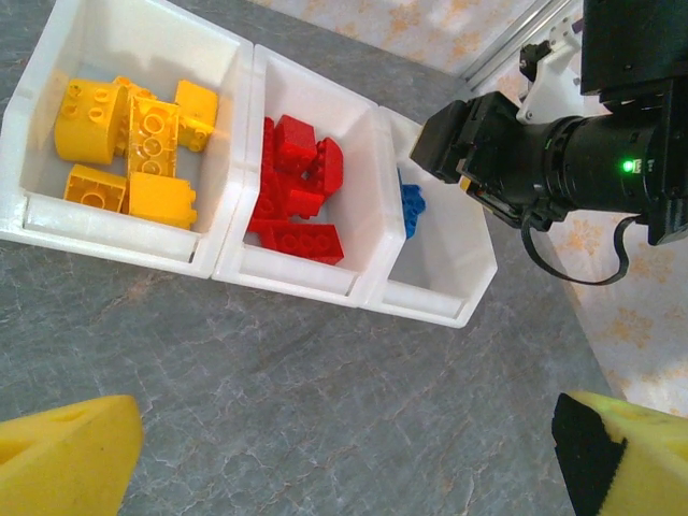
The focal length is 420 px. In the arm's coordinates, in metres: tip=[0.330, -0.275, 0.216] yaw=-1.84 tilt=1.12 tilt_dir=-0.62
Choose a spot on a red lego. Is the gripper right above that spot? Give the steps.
Red lego: pixel (314, 242)
Going straight down, the gripper lands at: (140, 476)
Offset right in the picture ≈ 0.089 m
Offset up in the picture ≈ 0.174 m
Picture right, in the arm's axes = (cos(yaw), sin(yaw)) = (cos(-1.84), sin(-1.84)) = (-0.266, -0.964)
Picture up, in the arm's axes = (-sin(yaw), cos(yaw)) = (0.964, -0.266)
Move = offset right * picture right + offset up * picture up = 0.089 * (-0.266, -0.964) + 0.174 * (0.964, -0.266) = (0.144, -0.132) m
Target = tip + move = (0.330, -0.275) + (0.144, -0.132) = (0.474, -0.407) m
Distance to move = sqrt(0.144^2 + (-0.132)^2) = 0.195 m
Lined up (within 0.02 m)? 0.195 >= 0.02, so no
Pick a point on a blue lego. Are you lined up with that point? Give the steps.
Blue lego: pixel (412, 199)
Going straight down, the gripper lands at: (140, 476)
Offset right in the picture ≈ 0.202 m
Offset up in the picture ≈ 0.267 m
Picture right, in the arm's axes = (cos(yaw), sin(yaw)) = (cos(-1.84), sin(-1.84)) = (-0.266, -0.964)
Picture up, in the arm's axes = (-sin(yaw), cos(yaw)) = (0.964, -0.266)
Move = offset right * picture right + offset up * picture up = 0.202 * (-0.266, -0.964) + 0.267 * (0.964, -0.266) = (0.204, -0.266) m
Target = tip + move = (0.330, -0.275) + (0.204, -0.266) = (0.534, -0.541) m
Distance to move = sqrt(0.204^2 + (-0.266)^2) = 0.335 m
Lined up (within 0.02 m)? 0.335 >= 0.02, so no
